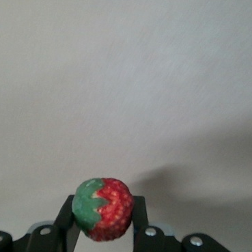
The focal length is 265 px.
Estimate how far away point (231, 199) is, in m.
0.18
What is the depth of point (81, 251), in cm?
22.5
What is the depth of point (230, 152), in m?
0.18
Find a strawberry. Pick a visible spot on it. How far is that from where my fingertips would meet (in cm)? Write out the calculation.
Where the fingertips would meet: pixel (107, 211), depth ~ 16.4 cm
Strawberry: pixel (103, 209), depth ~ 13.2 cm
Forward = object depth - fingertip depth = 13.2 - 16.4 = -3.2 cm
Right of the fingertips ~ 0.0 cm
Down from the fingertips ~ -1.3 cm
Distance = sqrt(forward**2 + right**2 + down**2) = sqrt((-3.2)**2 + 0.0**2 + (-1.3)**2) = 3.5 cm
